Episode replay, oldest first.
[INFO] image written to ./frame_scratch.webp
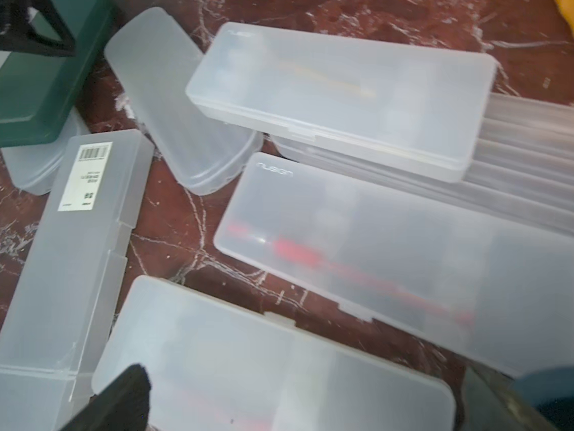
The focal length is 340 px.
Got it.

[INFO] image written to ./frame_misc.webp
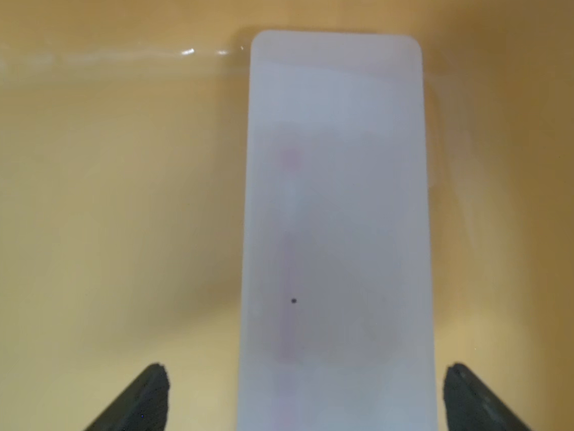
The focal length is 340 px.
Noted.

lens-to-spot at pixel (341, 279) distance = 0.119 m
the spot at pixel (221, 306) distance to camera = 0.142 m
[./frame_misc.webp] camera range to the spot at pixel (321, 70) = 0.124 m
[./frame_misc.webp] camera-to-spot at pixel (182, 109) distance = 0.147 m
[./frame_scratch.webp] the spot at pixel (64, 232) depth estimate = 0.265 m
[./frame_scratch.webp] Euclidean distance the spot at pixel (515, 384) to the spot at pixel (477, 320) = 0.057 m
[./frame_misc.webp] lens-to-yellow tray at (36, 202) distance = 0.150 m
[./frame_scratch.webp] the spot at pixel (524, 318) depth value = 0.162 m
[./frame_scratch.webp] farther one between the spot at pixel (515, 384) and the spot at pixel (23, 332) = The spot at pixel (23, 332)
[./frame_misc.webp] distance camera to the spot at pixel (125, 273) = 0.145 m
